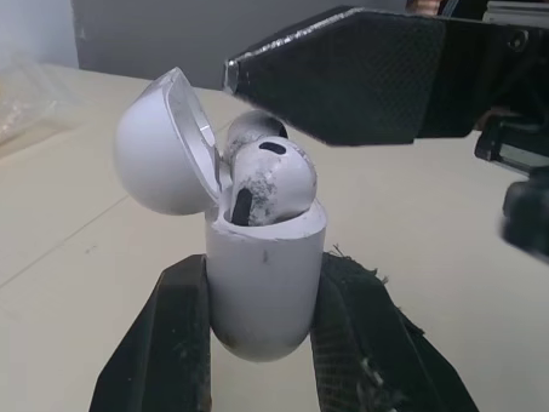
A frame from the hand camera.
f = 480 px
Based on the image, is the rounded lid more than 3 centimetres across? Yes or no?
no

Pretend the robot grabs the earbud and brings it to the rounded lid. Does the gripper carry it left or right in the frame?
left

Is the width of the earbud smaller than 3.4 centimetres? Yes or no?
yes

